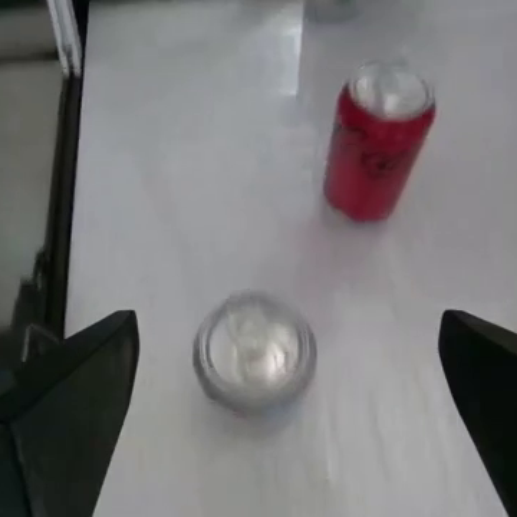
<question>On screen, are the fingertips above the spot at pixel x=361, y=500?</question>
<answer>yes</answer>
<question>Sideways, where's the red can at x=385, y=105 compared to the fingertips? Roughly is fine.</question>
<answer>right: 75 mm</answer>
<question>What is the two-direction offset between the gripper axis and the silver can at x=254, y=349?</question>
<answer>left: 9 mm, then down: 70 mm</answer>
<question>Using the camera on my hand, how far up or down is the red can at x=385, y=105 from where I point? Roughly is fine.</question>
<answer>up: 44 mm</answer>
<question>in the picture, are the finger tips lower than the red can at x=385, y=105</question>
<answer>yes</answer>
